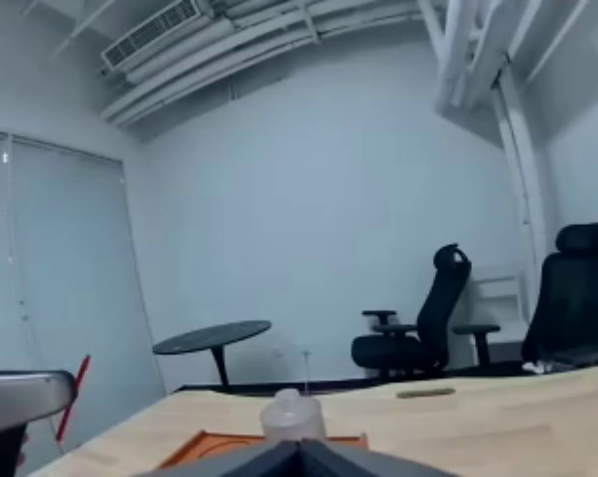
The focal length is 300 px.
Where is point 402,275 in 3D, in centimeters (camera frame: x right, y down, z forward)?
(72.8, 24.9, 206.1)

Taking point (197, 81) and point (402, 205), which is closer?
point (402, 205)

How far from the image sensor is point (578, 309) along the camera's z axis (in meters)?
0.985

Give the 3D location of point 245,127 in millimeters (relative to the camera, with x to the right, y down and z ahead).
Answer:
(-441, -944, 2522)

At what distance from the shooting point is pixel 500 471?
263mm

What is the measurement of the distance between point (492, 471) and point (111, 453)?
65.8 centimetres

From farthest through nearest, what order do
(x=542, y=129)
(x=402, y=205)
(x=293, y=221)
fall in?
(x=293, y=221), (x=402, y=205), (x=542, y=129)

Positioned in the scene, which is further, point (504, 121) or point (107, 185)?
point (107, 185)

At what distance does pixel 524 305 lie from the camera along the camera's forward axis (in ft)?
5.556

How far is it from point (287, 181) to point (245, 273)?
2.634ft

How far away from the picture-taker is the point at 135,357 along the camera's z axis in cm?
224.6

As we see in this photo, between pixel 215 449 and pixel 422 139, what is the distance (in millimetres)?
2245

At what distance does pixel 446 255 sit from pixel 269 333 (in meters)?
1.450

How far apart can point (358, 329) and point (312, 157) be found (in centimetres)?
134.7

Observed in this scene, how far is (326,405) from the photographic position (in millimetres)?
567

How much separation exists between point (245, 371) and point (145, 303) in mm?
1102

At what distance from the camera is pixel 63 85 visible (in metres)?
2.099

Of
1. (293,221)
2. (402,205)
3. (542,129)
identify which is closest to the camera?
(542,129)

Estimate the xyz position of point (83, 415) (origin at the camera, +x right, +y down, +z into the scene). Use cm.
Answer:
(-156.1, 120.9, 164.6)

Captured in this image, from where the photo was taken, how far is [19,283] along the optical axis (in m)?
1.550

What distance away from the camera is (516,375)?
3.469 feet

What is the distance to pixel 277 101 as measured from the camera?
246.1 centimetres
